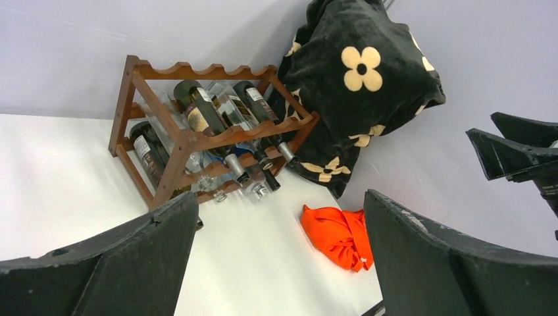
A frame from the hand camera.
Question: I'd like the distance from the camera to the reddish-brown rack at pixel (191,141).
Answer: 0.474 meters

Question: lateral offset of the reddish-brown rack from the end effector's fingertips.
Answer: left by 0.150 meters

